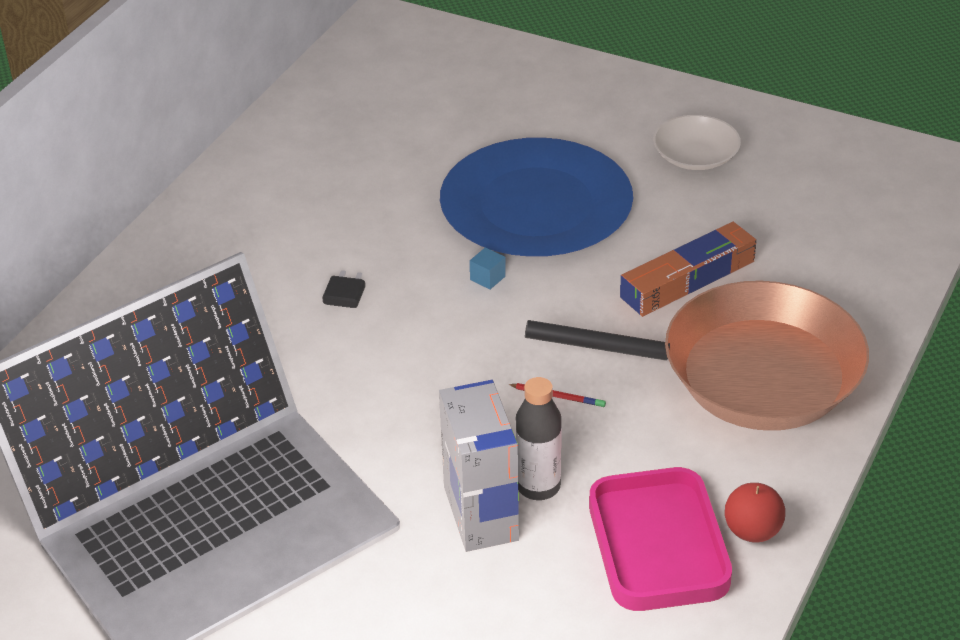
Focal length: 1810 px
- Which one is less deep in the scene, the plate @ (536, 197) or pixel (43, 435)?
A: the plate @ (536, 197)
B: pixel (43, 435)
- B
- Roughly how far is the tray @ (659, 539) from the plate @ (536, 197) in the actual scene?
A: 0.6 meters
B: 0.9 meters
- A
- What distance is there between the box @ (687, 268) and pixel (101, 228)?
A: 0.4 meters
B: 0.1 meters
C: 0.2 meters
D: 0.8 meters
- D
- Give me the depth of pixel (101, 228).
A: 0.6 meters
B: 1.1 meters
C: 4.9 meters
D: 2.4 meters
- D
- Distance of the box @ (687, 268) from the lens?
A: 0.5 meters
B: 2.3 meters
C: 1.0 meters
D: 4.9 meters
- B
